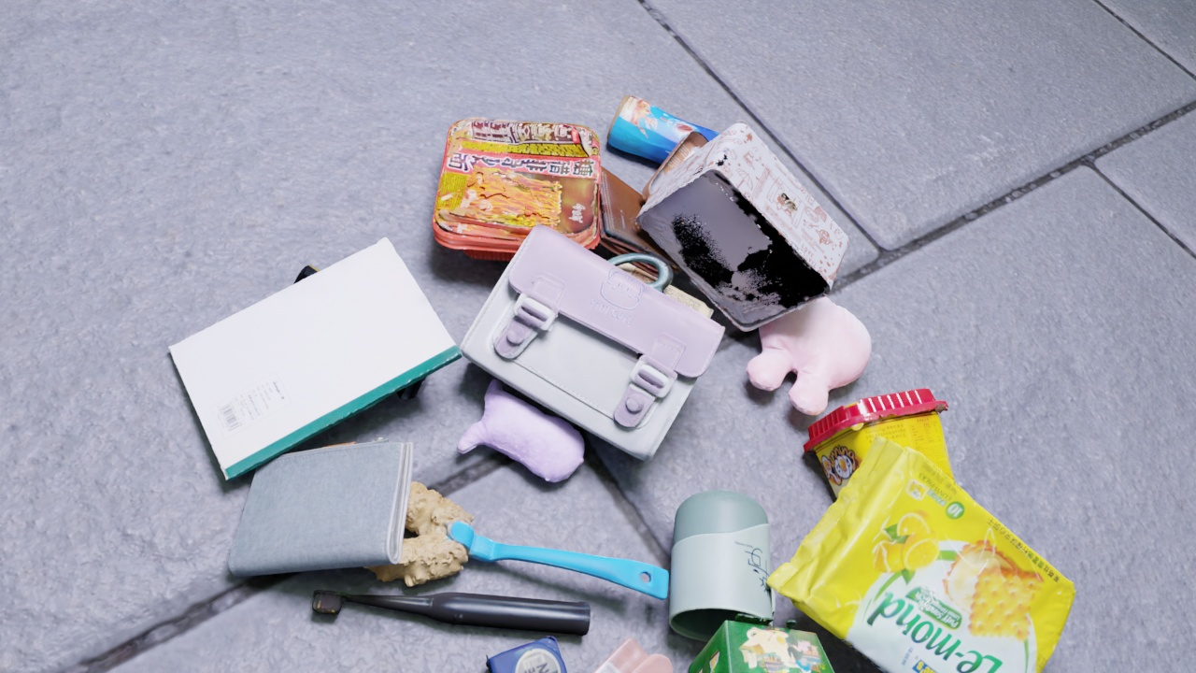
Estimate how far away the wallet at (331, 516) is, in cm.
66.0
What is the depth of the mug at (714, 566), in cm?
72.1
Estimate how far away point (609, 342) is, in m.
0.72
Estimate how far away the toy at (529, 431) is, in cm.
75.9
